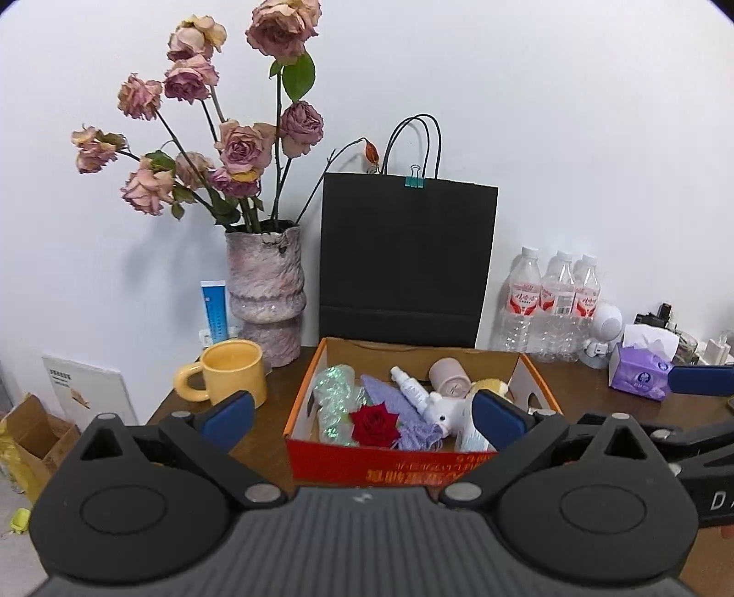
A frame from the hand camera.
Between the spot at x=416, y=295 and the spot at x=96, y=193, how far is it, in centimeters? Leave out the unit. 75.0
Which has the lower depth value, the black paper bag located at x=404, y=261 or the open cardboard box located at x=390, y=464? open cardboard box
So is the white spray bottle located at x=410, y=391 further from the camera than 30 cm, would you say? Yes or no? yes
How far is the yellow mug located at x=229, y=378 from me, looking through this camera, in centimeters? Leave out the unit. 44.2
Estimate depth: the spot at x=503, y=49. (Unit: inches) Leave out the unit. 18.2
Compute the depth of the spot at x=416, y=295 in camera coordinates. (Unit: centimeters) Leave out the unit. 51.9
